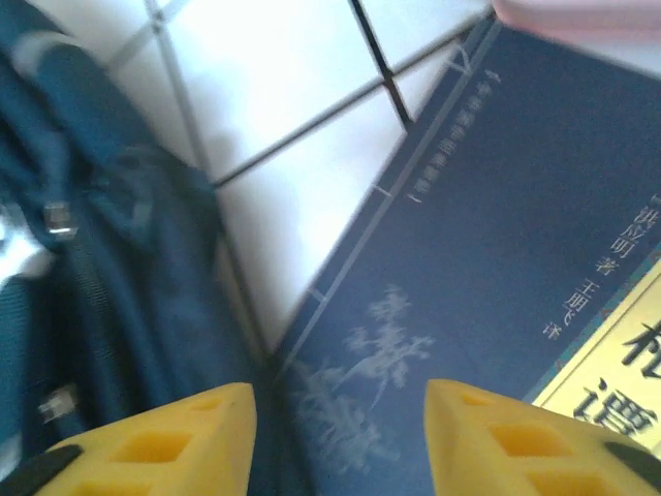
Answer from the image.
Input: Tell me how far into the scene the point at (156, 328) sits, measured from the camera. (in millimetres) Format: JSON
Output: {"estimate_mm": 164}
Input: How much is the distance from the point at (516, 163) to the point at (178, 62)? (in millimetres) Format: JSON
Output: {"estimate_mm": 178}
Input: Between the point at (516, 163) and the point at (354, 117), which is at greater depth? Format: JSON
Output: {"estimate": "point at (354, 117)"}
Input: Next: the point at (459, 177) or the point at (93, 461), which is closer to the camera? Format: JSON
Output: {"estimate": "point at (93, 461)"}
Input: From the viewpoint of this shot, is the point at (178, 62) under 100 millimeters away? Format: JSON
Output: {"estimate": false}
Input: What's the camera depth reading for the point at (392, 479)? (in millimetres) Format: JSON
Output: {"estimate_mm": 153}
